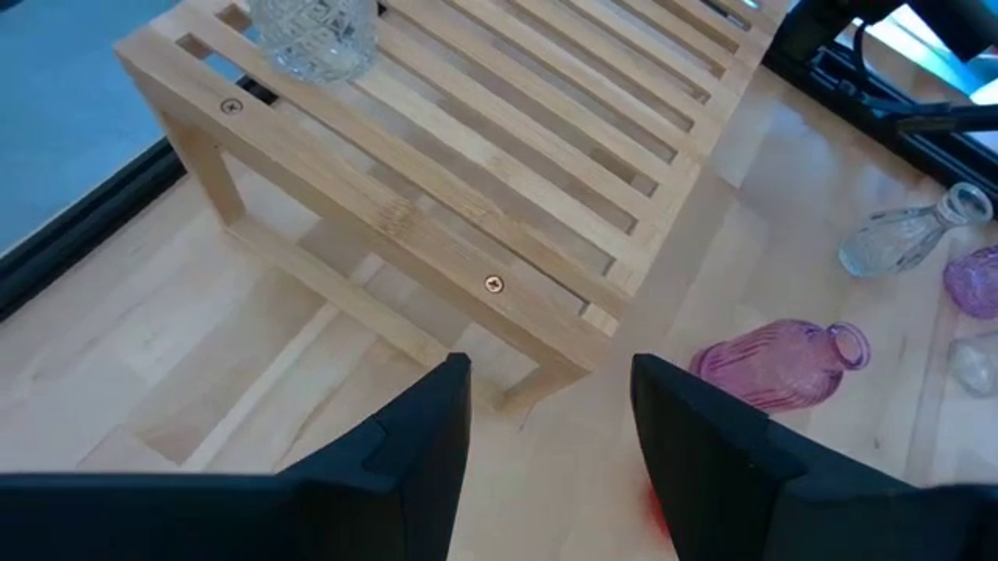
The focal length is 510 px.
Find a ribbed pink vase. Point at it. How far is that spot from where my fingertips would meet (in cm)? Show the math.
Where the fingertips would meet: at (550, 374), depth ≈ 11.0 cm
Ribbed pink vase: at (782, 365), depth ≈ 33.3 cm
Ahead = object depth - fingertip depth = 33.3 - 11.0 = 22.3 cm
Right of the fingertips ≈ 17.5 cm
Down from the fingertips ≈ 3.4 cm
Total distance = √(ahead² + right² + down²) = √(22.3² + 17.5² + 3.4²) = 28.5 cm
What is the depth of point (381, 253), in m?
0.236
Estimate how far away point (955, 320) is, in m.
0.504
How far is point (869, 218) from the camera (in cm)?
53.1
